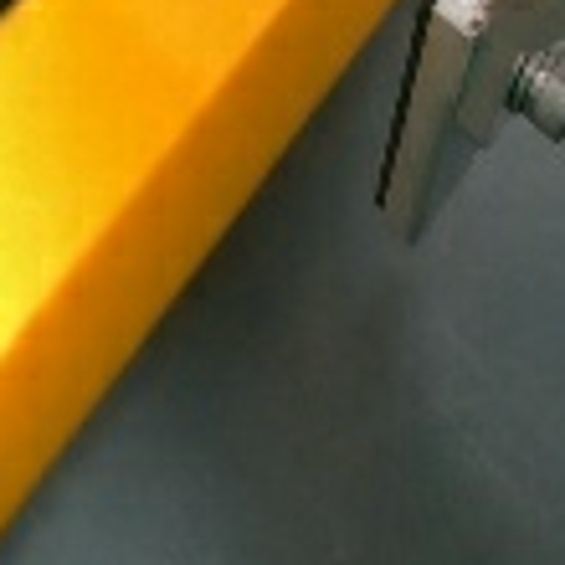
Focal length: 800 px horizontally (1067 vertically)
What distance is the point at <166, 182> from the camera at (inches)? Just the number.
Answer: 5.2
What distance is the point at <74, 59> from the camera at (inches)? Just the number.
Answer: 5.2
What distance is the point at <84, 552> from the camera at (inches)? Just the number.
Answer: 5.6
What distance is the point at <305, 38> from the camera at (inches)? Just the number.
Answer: 6.0
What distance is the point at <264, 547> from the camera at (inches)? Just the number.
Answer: 5.7
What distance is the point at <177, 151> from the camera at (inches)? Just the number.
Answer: 5.1
